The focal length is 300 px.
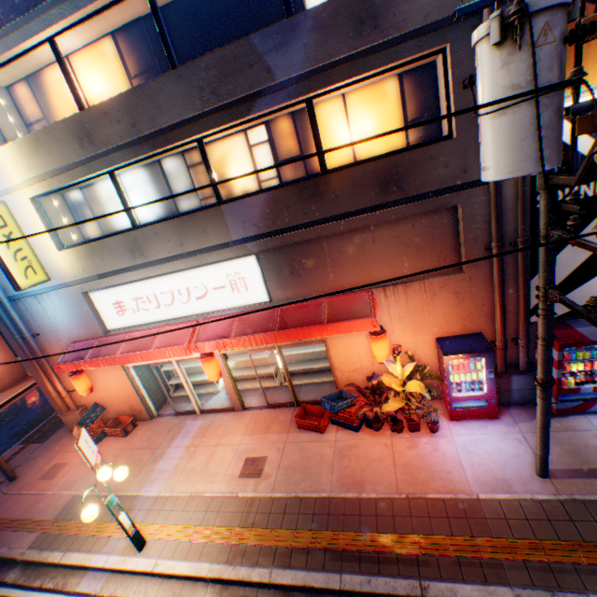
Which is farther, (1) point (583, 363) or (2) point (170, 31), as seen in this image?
(2) point (170, 31)

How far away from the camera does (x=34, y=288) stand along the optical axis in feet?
32.8

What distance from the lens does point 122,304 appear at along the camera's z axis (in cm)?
984

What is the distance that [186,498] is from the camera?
7875 millimetres

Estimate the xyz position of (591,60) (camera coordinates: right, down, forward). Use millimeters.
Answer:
(5129, -4167, 5219)

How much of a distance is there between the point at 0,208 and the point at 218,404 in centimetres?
908

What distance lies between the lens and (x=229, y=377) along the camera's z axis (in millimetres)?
10070

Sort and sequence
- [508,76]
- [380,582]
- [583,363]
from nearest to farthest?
[508,76]
[380,582]
[583,363]

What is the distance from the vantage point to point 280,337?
25.4 ft

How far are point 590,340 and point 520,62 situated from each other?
244 inches

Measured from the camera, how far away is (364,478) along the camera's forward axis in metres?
7.09

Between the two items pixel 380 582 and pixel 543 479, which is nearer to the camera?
pixel 380 582

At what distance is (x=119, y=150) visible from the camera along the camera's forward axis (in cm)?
761

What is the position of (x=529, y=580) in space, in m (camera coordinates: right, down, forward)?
(3.71, 4.53, 4.79)

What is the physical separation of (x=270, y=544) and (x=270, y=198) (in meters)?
7.74

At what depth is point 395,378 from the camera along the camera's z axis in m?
7.94

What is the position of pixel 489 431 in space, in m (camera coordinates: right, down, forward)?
(4.71, 3.28, 7.37)

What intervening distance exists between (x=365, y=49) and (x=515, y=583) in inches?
386

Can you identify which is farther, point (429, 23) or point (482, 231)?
point (482, 231)

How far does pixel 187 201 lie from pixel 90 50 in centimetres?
427

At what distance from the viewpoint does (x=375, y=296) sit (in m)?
7.86

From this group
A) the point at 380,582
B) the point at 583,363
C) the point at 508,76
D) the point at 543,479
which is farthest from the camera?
the point at 583,363

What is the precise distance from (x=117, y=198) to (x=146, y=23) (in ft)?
14.9
